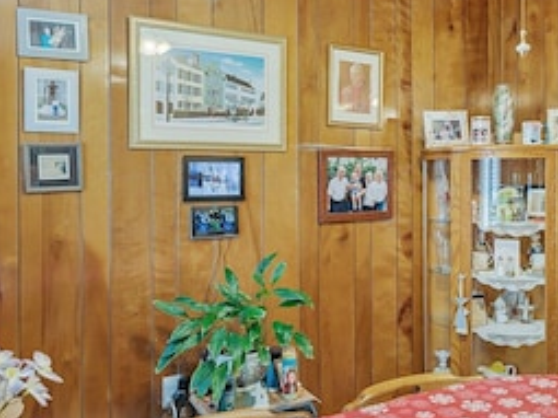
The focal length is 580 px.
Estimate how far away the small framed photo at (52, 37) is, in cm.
216.4
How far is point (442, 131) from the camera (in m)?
3.164
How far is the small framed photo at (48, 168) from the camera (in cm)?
215.8
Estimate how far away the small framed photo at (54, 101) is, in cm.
216.0
